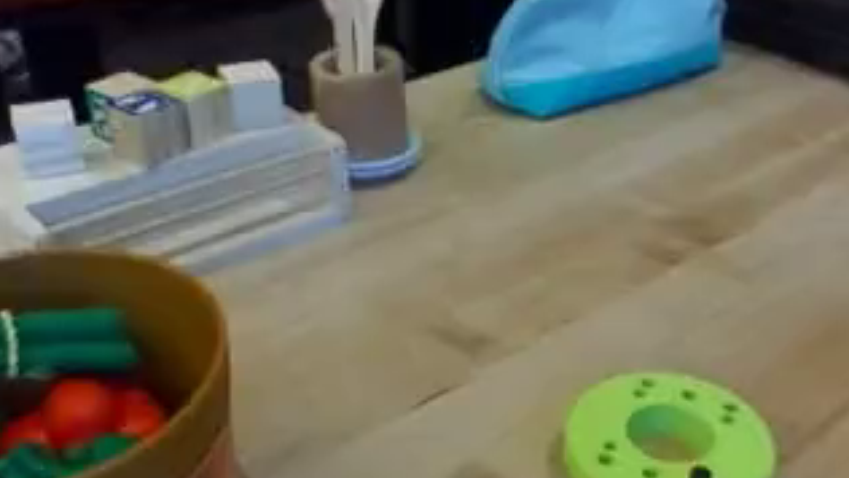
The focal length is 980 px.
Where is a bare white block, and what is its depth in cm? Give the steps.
Location: (251, 79)
Endpoints: (248, 63), (260, 126)
Size in the image = sqrt((260 - 248)**2 + (126 - 63)**2) = 64 px
True size ~ 3.5 cm
Depth = focal length * true size / size in the image = 980 * 3.5 / 64 = 53.6 cm
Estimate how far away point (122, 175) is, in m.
0.518
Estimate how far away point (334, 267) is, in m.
0.551
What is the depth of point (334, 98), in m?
0.599
